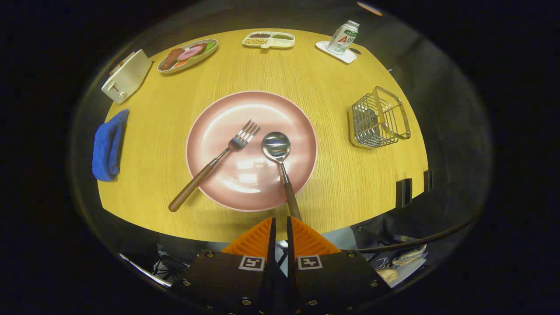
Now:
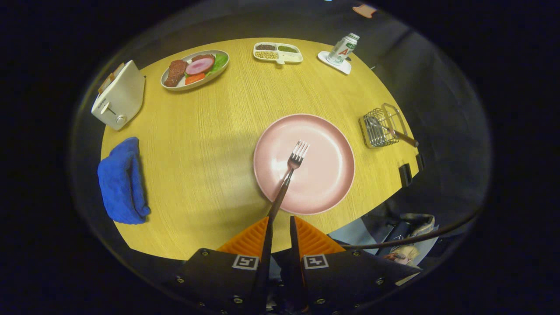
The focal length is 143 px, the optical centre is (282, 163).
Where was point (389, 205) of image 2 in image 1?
[386, 224]
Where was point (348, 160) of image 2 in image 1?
[310, 151]
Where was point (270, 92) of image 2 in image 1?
[241, 73]
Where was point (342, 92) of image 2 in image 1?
[333, 78]
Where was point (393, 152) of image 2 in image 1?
[392, 160]
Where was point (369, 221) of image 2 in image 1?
[361, 236]
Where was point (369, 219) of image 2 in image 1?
[362, 235]
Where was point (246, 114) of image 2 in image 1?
[209, 93]
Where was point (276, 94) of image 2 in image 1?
[247, 75]
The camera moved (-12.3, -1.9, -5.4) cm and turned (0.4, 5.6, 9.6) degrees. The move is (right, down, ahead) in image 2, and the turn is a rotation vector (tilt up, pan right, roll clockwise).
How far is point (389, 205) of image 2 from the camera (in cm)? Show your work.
Match in image 1: (386, 224)
Lens distortion: too large to triangulate
Depth: about 103.4 cm
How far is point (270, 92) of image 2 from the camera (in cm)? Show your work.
Match in image 1: (241, 73)
Lens distortion: too large to triangulate
Depth: about 29.4 cm
